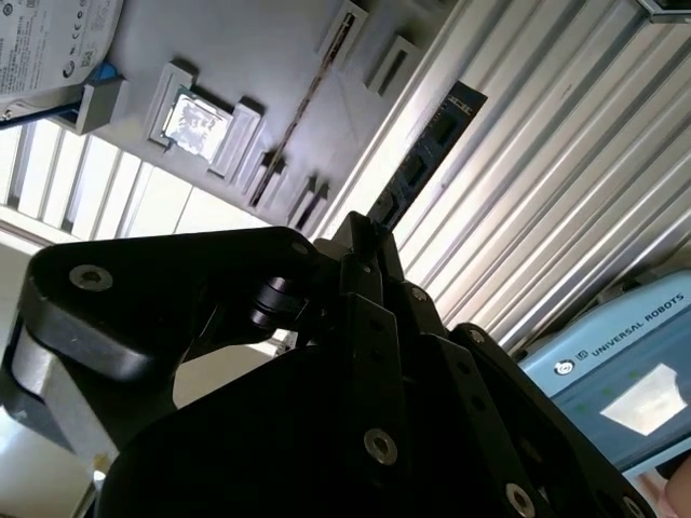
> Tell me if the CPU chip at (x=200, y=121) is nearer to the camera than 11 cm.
no
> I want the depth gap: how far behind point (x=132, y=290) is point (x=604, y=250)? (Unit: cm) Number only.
27.4
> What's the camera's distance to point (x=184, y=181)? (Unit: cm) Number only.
31.4
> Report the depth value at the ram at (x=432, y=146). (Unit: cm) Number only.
14.0
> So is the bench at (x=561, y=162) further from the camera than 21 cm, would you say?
yes
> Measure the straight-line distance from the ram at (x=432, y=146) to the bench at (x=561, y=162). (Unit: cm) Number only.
21.8
